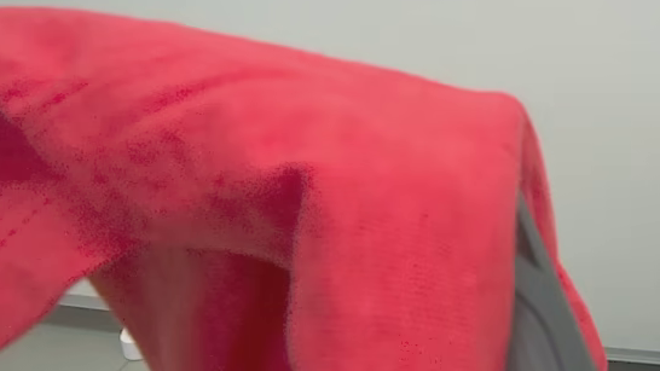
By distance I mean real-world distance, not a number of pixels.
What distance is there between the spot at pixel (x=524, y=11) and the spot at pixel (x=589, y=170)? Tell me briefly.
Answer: Close to 17.9 centimeters.
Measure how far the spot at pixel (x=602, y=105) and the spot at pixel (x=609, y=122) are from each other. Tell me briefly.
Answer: Around 2.0 centimeters.
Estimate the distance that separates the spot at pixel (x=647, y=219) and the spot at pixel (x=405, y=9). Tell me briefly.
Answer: 33.2 centimeters or so.
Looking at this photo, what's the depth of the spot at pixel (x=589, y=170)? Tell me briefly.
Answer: It's about 56.7 centimeters away.
